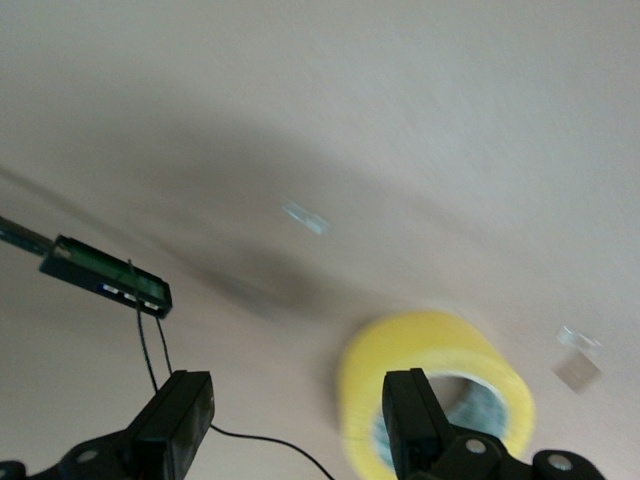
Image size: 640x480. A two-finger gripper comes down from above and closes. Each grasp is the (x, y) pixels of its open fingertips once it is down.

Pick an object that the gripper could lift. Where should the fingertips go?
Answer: [[59, 220], [176, 324]]

